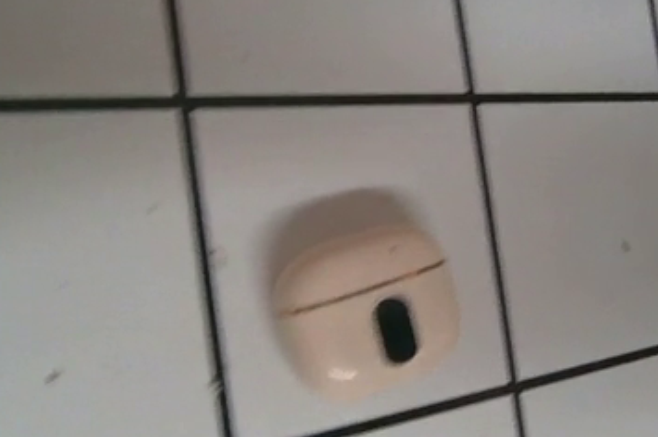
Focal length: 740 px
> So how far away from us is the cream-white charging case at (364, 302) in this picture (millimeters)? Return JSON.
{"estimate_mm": 199}
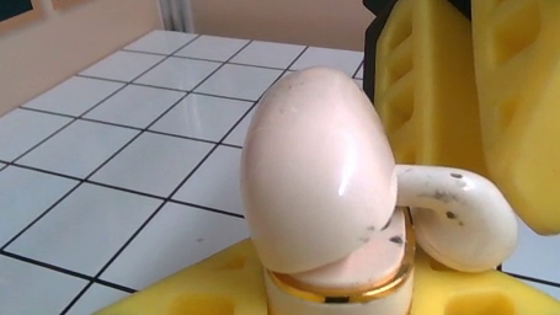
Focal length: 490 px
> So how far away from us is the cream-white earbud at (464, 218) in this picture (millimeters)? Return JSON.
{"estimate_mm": 68}
